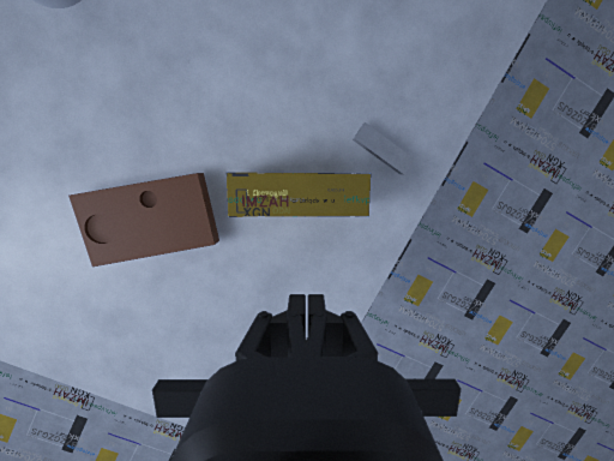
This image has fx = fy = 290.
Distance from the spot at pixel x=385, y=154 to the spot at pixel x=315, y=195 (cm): 12.4
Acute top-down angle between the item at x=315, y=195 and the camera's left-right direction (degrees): 0
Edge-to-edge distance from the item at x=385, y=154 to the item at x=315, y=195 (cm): 3.4
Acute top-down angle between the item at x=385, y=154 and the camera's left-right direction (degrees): 34
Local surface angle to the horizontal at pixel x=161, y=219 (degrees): 0
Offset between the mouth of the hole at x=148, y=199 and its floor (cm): 0.7
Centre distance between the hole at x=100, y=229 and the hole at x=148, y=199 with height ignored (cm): 6.7
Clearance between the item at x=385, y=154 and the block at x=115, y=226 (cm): 18.9
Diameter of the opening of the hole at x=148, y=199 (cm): 2.0
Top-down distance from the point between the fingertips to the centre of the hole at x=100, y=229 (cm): 22.8
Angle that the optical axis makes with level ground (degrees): 79
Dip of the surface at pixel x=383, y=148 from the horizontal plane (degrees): 1
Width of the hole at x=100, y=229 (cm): 3.5
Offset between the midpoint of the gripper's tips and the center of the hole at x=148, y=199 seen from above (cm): 17.8
